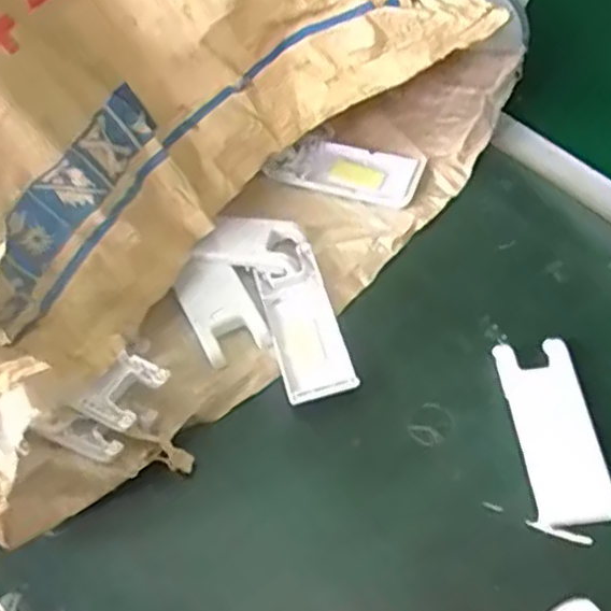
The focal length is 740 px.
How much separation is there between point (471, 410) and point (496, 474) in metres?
0.039

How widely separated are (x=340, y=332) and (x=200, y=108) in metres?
0.158

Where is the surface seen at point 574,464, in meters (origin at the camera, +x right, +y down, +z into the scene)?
(0.142, 0.083, 0.387)

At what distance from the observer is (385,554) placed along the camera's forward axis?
369 millimetres

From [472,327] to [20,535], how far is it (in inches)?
10.66

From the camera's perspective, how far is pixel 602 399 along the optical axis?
0.406 metres

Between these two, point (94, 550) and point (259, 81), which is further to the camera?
point (259, 81)

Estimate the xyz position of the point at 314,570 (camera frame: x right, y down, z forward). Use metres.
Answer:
(0.005, 0.131, 0.362)

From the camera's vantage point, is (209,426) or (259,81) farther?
(259,81)

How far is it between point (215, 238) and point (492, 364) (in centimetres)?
18.0

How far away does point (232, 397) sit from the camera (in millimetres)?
415

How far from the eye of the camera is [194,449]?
0.402 meters

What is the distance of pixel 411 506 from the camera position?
1.250 feet

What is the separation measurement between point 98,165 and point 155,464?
163 mm

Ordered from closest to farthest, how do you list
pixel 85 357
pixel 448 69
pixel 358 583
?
pixel 358 583, pixel 85 357, pixel 448 69

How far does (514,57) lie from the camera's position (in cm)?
48.0

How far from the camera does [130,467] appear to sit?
1.262 ft

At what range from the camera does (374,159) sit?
0.507m

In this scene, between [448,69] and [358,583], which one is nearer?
[358,583]

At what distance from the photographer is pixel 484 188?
48.4 centimetres

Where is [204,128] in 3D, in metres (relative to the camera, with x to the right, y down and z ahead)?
(-0.061, -0.107, 0.451)

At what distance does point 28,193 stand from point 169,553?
199 mm

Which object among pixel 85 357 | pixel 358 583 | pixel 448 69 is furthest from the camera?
pixel 448 69
